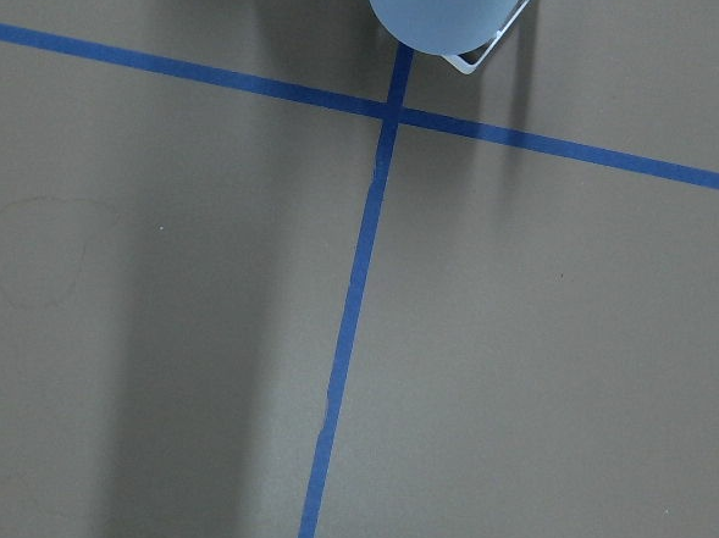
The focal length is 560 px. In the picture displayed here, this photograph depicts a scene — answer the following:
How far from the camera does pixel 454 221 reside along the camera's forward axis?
1.156 ft

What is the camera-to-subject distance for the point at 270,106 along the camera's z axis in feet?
1.13

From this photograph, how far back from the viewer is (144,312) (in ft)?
1.16

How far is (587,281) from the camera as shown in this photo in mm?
356

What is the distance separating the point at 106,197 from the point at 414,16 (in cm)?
21.3

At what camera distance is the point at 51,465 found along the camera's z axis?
0.36 m

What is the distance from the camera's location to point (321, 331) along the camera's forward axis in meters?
0.36

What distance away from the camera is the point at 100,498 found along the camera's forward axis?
361 millimetres

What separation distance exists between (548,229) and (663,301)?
88 mm

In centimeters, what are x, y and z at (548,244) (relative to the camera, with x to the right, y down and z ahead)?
(12.0, -1.5, 35.4)

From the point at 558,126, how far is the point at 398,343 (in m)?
0.17

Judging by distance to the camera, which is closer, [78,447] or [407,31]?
[407,31]

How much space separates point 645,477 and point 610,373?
0.07m

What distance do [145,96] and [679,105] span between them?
0.33 meters

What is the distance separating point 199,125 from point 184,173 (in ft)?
0.10

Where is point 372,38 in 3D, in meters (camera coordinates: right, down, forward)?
(0.008, -0.142, 0.343)

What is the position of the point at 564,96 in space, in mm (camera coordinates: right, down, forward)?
(128, -108, 348)

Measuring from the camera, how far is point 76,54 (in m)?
0.34

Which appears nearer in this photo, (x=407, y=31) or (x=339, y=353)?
(x=407, y=31)

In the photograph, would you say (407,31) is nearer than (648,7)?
Yes

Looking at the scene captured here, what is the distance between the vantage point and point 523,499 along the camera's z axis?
36.5 cm
